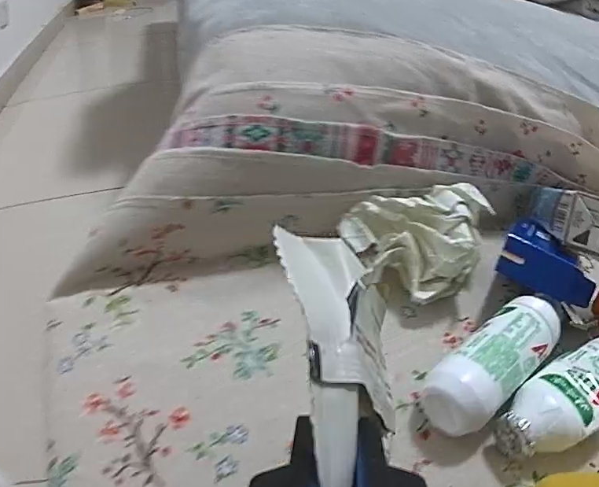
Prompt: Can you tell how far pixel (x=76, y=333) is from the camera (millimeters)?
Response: 252

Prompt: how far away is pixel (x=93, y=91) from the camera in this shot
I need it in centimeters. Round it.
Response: 131

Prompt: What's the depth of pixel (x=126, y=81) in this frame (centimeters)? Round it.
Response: 137

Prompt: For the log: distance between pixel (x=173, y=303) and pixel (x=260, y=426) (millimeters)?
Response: 93

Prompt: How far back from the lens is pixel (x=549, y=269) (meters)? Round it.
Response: 0.26

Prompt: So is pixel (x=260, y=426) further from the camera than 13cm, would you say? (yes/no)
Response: Yes

